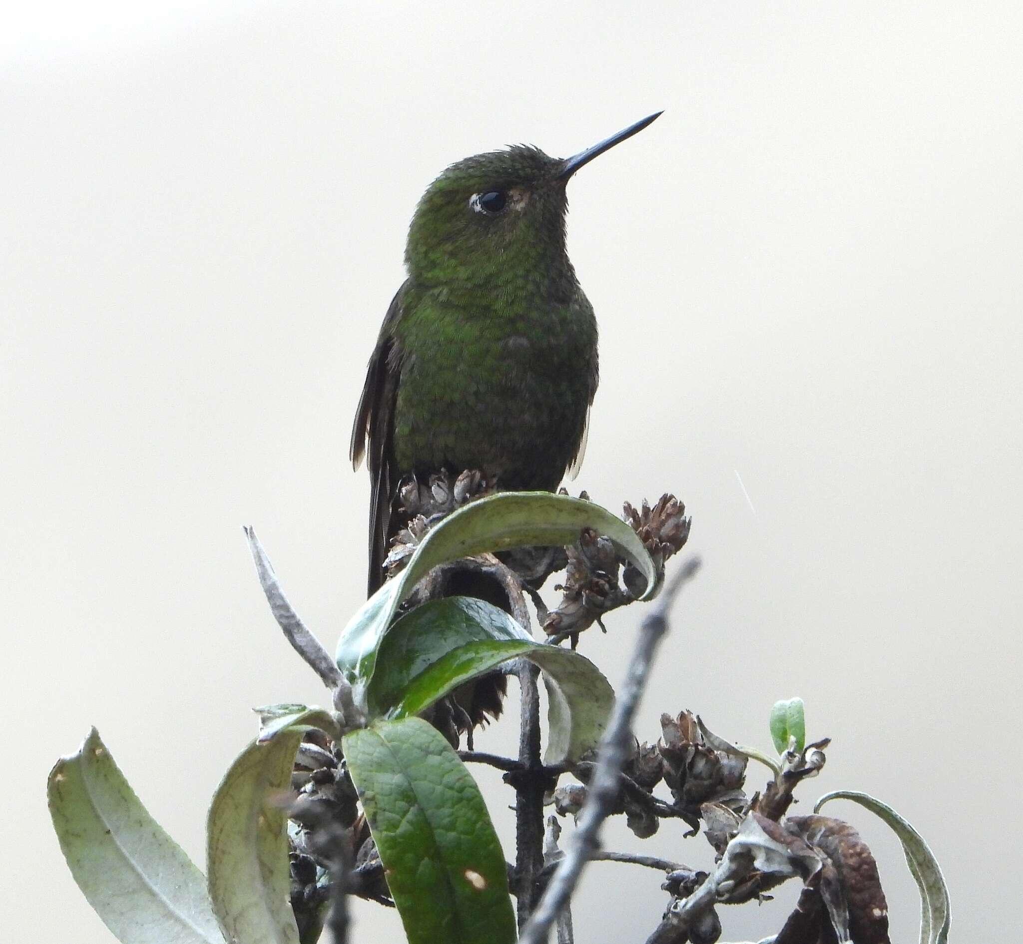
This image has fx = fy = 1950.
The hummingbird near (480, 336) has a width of 2.8 cm.
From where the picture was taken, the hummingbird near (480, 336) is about 24.8 cm away.
